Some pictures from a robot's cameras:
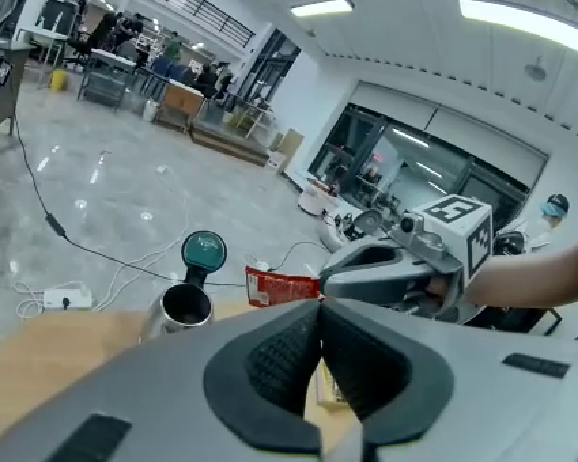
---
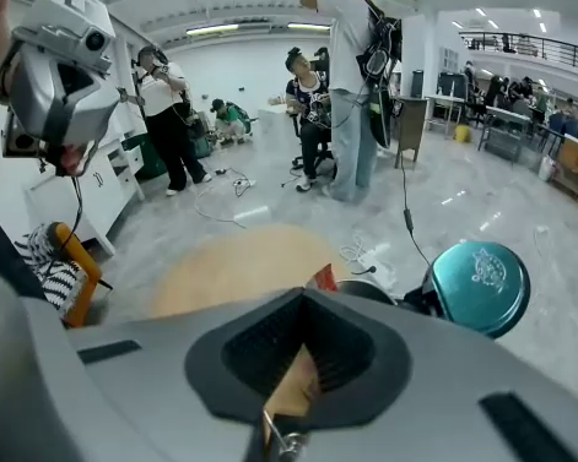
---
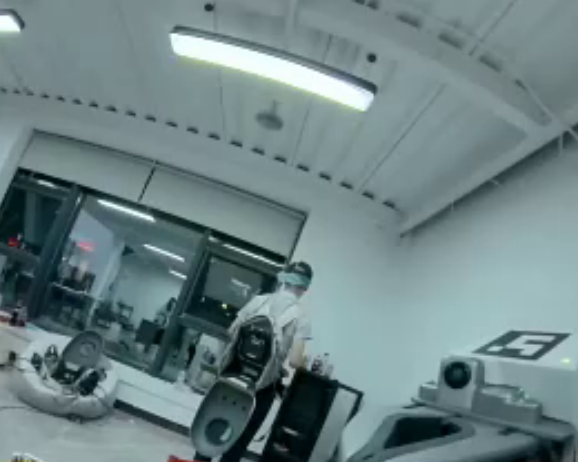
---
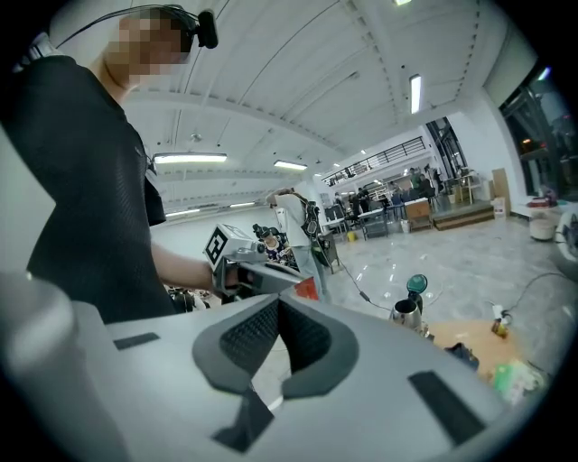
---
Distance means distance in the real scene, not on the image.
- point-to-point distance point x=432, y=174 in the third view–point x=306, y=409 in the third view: 226 cm
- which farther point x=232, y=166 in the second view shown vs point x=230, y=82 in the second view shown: point x=230, y=82 in the second view shown
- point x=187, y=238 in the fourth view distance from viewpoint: 425 cm
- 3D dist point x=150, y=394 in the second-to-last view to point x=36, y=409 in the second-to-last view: 111 cm
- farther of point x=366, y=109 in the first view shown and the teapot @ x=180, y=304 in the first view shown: point x=366, y=109 in the first view shown
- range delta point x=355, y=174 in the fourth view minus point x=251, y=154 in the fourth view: 139 cm
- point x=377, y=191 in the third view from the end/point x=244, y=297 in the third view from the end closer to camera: point x=244, y=297 in the third view from the end
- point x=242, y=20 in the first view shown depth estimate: 381 cm
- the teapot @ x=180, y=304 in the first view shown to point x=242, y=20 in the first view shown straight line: 664 cm
